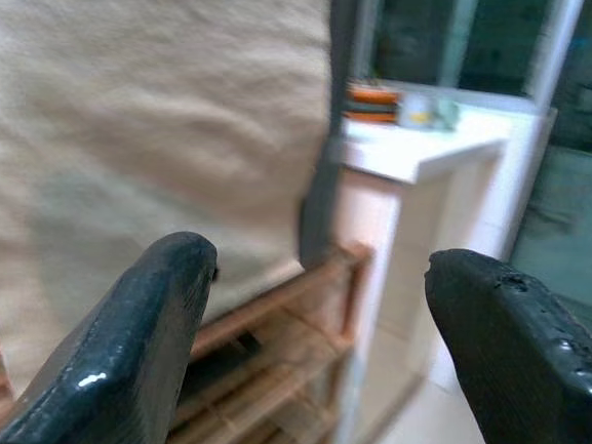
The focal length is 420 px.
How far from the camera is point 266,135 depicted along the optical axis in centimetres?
40.0

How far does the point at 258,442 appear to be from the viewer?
730mm

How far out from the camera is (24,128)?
253 mm

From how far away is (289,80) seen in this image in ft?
1.314

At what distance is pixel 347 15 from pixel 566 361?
47.7 centimetres

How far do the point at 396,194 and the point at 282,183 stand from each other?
0.262 meters

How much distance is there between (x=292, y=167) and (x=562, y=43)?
0.837 metres

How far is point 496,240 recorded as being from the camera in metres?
1.030

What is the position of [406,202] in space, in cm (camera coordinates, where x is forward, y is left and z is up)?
(68.1, -18.0, 3.2)

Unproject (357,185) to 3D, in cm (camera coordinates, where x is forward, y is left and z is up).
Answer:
(68.3, -10.0, 6.1)

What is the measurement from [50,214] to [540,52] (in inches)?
42.76

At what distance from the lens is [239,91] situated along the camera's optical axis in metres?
0.361

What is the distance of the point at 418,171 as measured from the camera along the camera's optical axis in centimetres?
62.1

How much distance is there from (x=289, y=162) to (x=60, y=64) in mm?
238

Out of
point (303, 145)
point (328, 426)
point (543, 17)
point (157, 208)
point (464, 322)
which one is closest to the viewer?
point (464, 322)

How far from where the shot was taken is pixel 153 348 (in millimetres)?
63

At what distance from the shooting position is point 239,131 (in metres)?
0.374

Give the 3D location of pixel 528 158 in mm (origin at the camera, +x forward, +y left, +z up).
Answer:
(968, -539, 148)

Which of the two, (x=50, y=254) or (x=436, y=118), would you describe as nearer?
(x=50, y=254)

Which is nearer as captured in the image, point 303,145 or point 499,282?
point 499,282

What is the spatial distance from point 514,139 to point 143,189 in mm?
916

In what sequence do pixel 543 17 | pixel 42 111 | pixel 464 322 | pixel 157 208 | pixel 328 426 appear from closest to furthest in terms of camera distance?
pixel 464 322
pixel 42 111
pixel 157 208
pixel 328 426
pixel 543 17

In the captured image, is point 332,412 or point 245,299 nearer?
point 245,299
